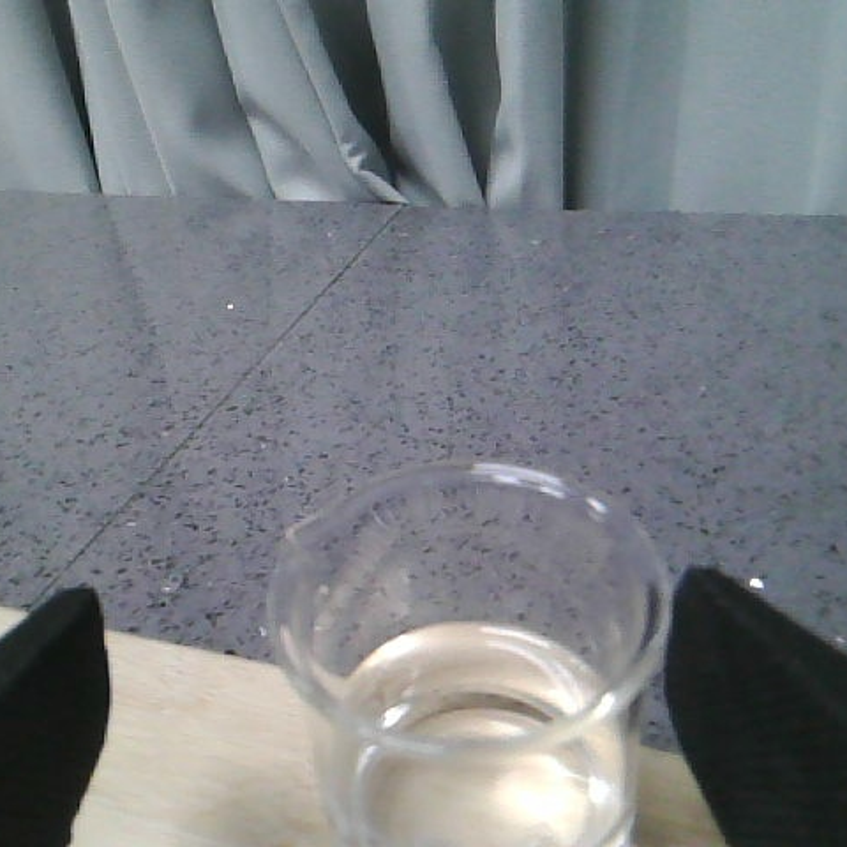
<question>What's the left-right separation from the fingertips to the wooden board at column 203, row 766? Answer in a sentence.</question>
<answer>Laterally, the wooden board at column 203, row 766 lies away from the gripper tips by 0.035 m left.</answer>
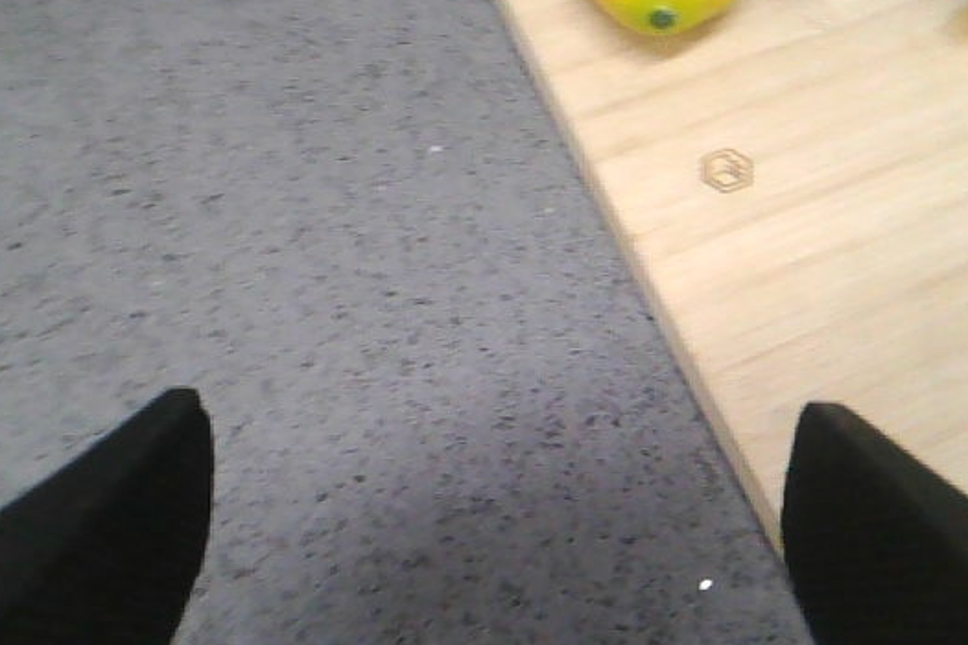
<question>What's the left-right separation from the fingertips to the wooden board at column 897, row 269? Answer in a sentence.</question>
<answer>Laterally, the wooden board at column 897, row 269 lies away from the gripper tips by 0.124 m right.</answer>
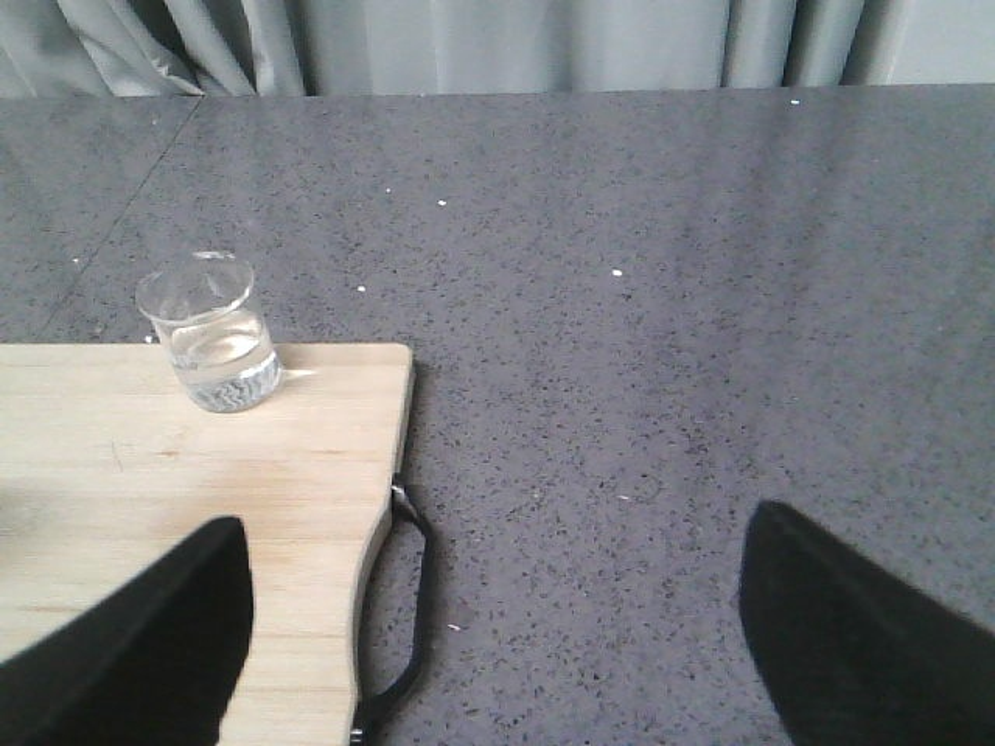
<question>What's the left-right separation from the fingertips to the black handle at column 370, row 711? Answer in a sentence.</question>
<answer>Laterally, the black handle at column 370, row 711 lies away from the gripper tips by 0.045 m left.</answer>
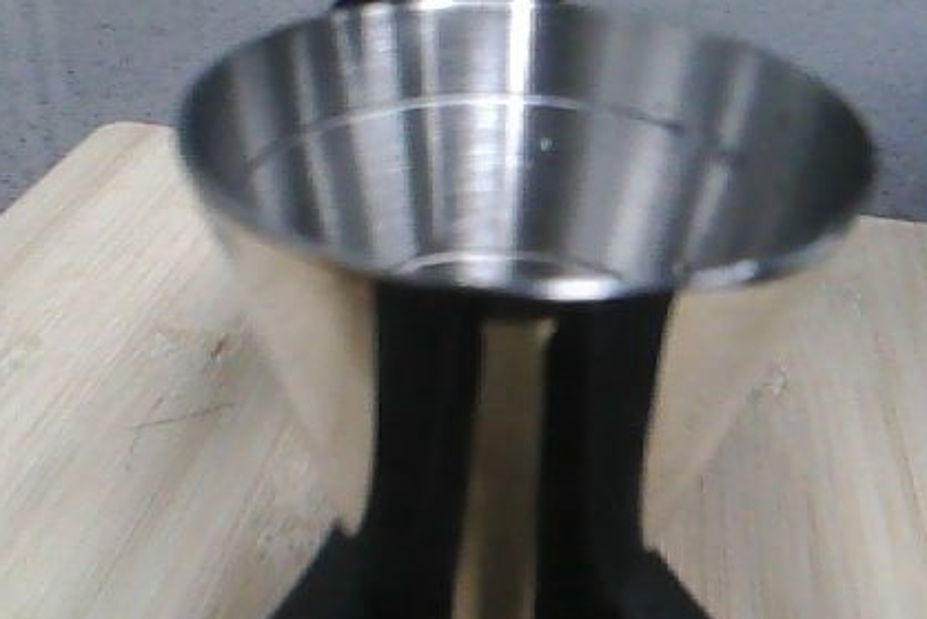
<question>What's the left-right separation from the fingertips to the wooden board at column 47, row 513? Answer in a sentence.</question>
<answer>Laterally, the wooden board at column 47, row 513 lies away from the gripper tips by 0.077 m left.</answer>
